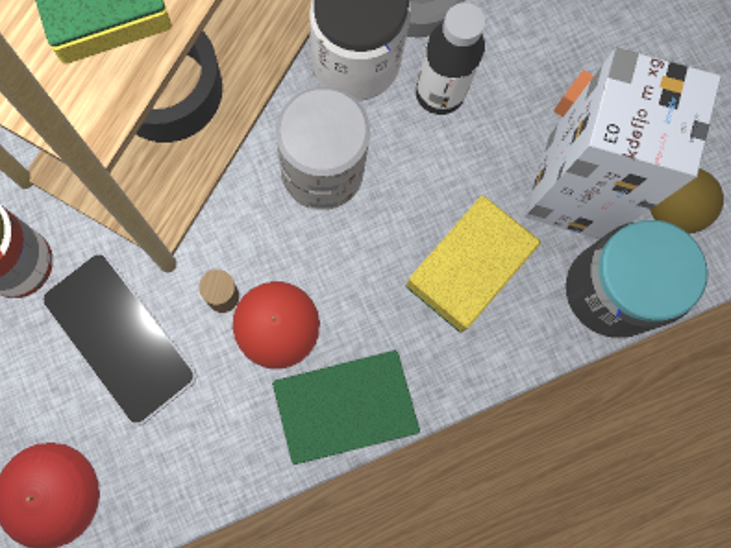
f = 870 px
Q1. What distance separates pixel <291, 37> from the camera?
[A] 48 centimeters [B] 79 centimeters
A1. [B]

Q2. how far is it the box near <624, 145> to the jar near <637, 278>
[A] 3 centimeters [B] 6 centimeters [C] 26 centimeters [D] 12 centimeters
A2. [D]

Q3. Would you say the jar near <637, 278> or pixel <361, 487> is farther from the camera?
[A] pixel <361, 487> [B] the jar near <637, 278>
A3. [A]

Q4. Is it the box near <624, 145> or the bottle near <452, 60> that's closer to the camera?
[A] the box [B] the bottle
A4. [A]

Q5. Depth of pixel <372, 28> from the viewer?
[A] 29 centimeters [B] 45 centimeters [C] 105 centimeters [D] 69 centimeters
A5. [D]

